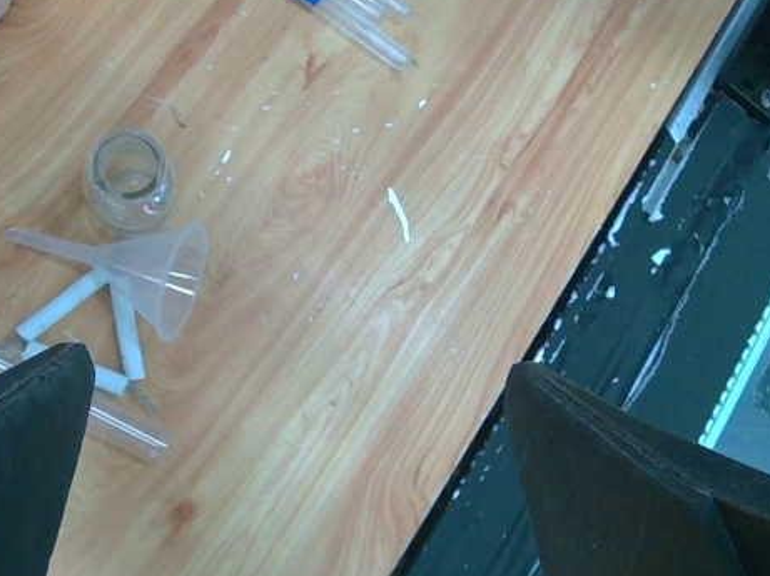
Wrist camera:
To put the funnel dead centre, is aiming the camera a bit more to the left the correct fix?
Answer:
yes
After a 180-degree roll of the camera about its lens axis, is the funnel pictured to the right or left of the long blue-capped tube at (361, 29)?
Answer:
right
